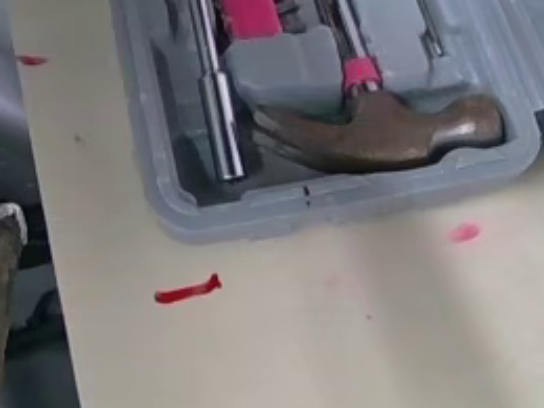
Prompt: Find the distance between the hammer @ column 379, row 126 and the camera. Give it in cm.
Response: approximately 24.4 centimetres

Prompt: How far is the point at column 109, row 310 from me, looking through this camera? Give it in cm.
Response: approximately 23.2 centimetres

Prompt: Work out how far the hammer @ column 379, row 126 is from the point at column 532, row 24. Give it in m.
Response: approximately 0.067 metres

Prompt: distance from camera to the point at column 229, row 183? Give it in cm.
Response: approximately 24.2 centimetres

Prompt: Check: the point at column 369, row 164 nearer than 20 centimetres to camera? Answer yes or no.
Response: no

